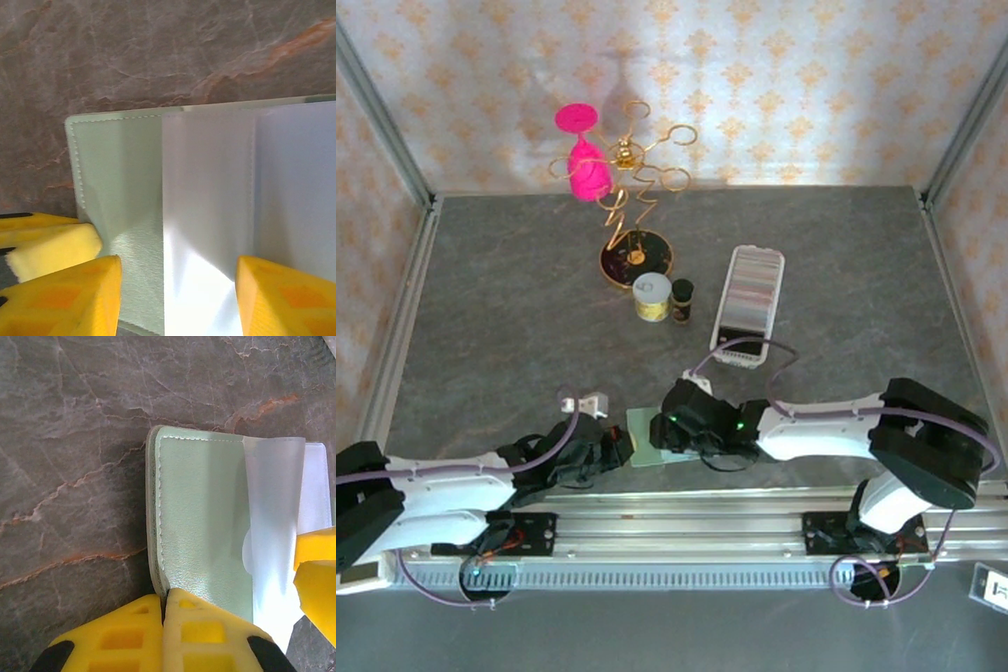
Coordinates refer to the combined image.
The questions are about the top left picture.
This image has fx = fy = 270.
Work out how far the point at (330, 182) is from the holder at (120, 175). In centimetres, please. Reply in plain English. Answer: Straight-line distance, the point at (330, 182) to the holder at (120, 175): 8.4 centimetres.
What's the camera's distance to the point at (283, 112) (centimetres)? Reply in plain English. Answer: In camera coordinates, the point at (283, 112) has a depth of 8.8 centimetres.
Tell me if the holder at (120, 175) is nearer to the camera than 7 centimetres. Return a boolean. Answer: False
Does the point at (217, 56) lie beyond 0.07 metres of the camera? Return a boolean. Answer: True
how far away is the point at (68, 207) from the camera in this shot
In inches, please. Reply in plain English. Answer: Looking through the camera, the point at (68, 207) is about 6.2 inches away.
